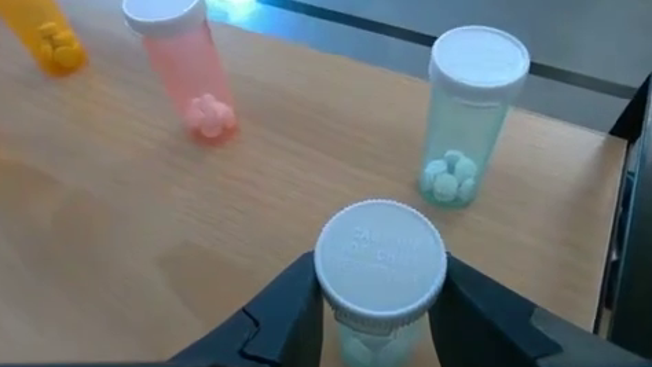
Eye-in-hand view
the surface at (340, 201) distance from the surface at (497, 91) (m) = 0.076
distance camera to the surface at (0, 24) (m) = 0.254
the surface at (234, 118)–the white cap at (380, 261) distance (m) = 0.124
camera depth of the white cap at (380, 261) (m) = 0.090
